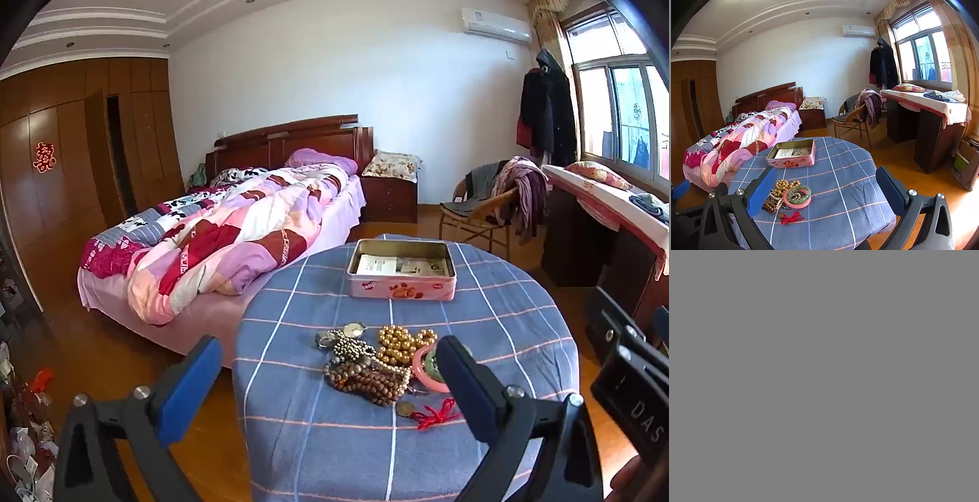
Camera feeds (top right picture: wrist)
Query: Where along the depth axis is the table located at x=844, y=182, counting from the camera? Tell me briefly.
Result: From the viewpoint of this photo, the table located at x=844, y=182 is 32.8cm away.
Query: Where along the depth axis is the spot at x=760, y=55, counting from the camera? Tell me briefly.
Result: From the viewpoint of this photo, the spot at x=760, y=55 is 214.3cm away.
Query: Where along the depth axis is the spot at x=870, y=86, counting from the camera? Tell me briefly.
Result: From the viewpoint of this photo, the spot at x=870, y=86 is 249.9cm away.
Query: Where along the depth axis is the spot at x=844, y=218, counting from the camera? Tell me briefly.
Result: From the viewpoint of this photo, the spot at x=844, y=218 is 21.3cm away.
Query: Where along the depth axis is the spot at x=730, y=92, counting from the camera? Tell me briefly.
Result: From the viewpoint of this photo, the spot at x=730, y=92 is 239.6cm away.
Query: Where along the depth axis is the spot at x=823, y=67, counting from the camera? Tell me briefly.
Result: From the viewpoint of this photo, the spot at x=823, y=67 is 234.3cm away.
